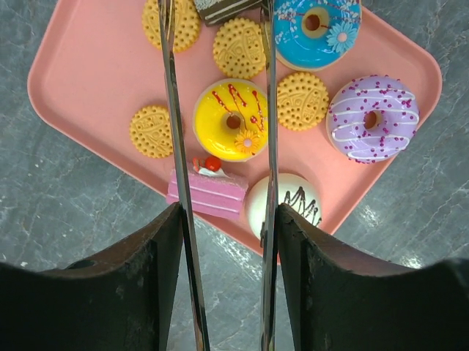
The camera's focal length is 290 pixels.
L/R of the purple donut at <371, 122> w.r.t. gripper - Right.
distance from fingertips to the pink tray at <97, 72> - 19.3 cm.
distance from fingertips to the pink cake slice - 9.7 cm.
the blue donut at <316, 31> left or right of hand - Right.
end effector tip to the yellow donut at <230, 112> distance - 10.6 cm.
